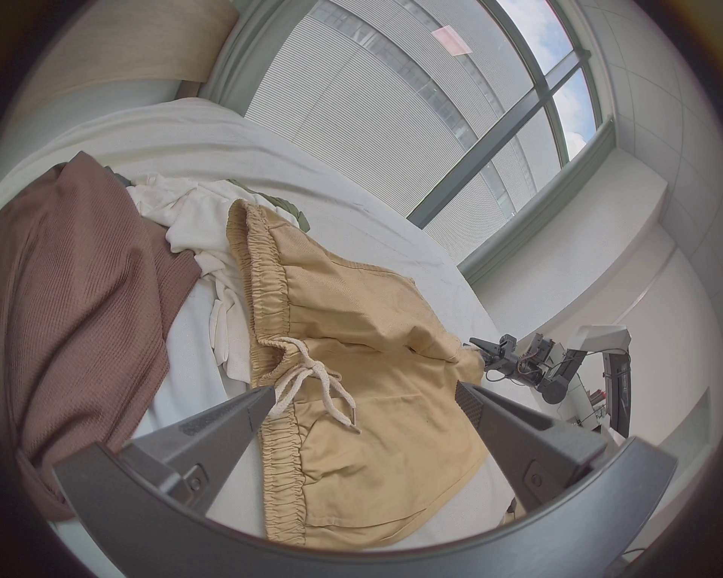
(1) Find the depth of the spot at pixel <515, 394>.
Solution: about 57.0 centimeters
(2) What is the distance between the camera and the spot at pixel <489, 438>?
Solution: about 5.9 centimeters
(3) please estimate depth for the spot at pixel <300, 343>
Solution: about 14.8 centimeters
